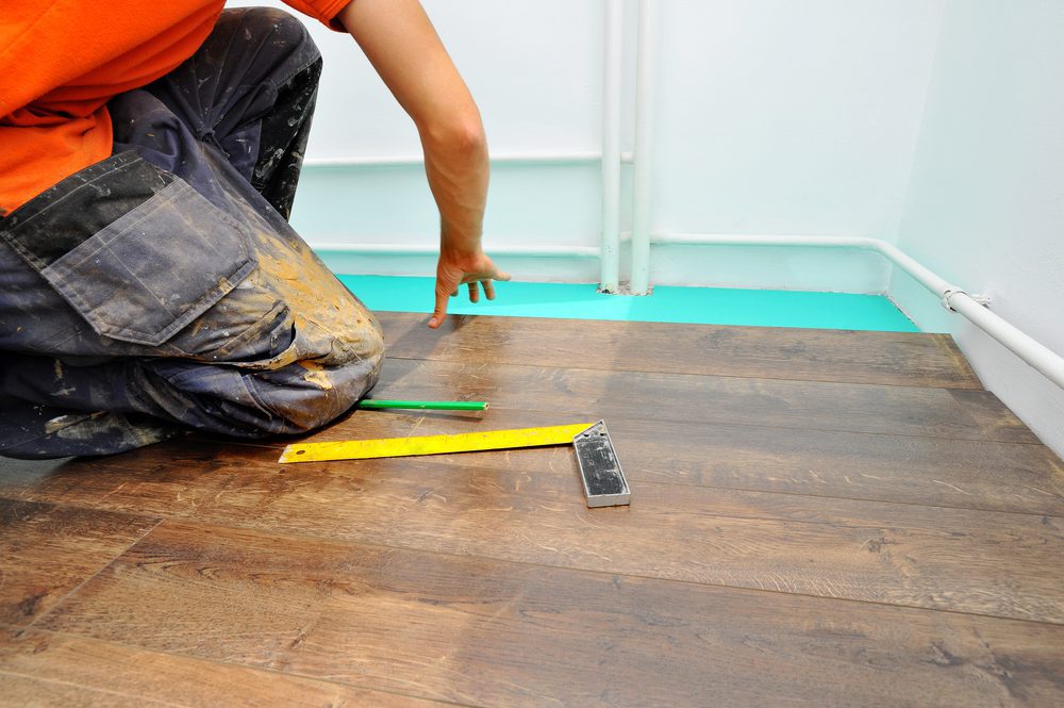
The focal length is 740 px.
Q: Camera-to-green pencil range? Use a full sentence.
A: Measured from the camera, the green pencil is 0.786 m away.
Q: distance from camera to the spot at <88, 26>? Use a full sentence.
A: Seen from the camera, the spot at <88, 26> lies at a depth of 0.559 m.
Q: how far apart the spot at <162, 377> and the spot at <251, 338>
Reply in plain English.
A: Straight-line distance, the spot at <162, 377> to the spot at <251, 338>: 0.095 m.
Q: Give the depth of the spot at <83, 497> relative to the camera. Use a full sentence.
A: In camera coordinates, the spot at <83, 497> has a depth of 0.659 m.
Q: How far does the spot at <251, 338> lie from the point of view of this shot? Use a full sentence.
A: The camera sees the spot at <251, 338> at a depth of 0.667 m.
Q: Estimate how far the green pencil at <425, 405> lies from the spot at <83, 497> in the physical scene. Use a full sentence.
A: In the real scene, the spot at <83, 497> and the green pencil at <425, 405> are separated by 0.321 m, point to point.
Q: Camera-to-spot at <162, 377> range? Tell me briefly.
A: The spot at <162, 377> is at a depth of 0.680 m.
